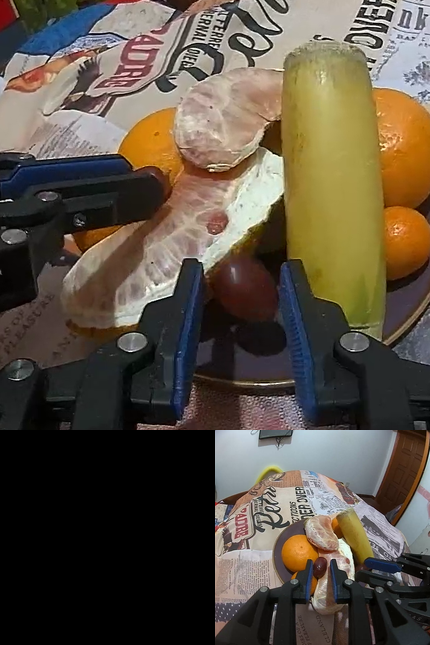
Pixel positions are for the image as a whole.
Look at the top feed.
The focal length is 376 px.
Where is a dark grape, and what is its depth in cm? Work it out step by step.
Pixel: (246, 288)
Opposite edges: (222, 311), (270, 272)
Apparent size = √((270 − 222)² + (311 − 272)²) = 62 px
Real size ≈ 2.3 cm
Distance from the camera = focal length × real size / apparent size = 376 × 2.3 / 62 = 13.9 cm
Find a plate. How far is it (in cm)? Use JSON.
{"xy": [406, 300], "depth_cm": 14.3}
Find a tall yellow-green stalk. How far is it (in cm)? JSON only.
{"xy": [334, 179], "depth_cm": 12.6}
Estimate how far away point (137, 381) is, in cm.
7.0
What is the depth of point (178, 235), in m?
0.142
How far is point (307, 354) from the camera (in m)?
0.077
